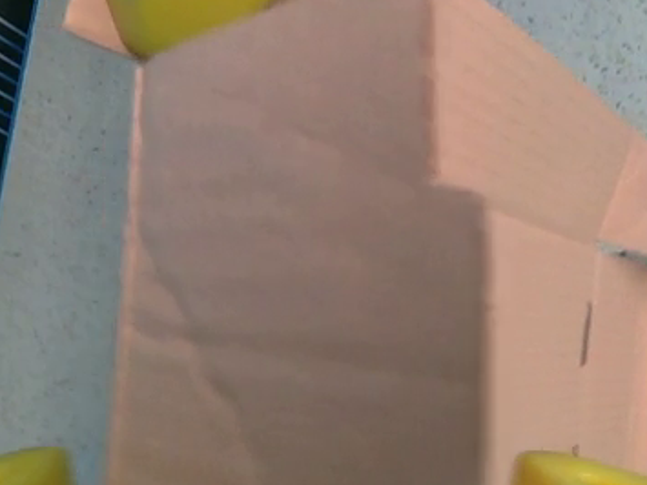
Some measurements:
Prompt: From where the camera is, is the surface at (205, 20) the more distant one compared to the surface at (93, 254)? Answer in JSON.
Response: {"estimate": false}

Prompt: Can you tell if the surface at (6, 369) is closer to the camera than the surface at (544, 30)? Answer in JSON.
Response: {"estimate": false}

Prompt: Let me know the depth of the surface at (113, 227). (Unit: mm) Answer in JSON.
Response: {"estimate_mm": 513}

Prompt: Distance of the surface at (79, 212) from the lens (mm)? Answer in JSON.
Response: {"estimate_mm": 537}

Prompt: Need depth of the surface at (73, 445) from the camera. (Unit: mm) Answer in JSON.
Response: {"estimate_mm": 463}

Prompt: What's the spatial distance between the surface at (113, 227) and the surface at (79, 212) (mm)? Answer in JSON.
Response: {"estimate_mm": 44}

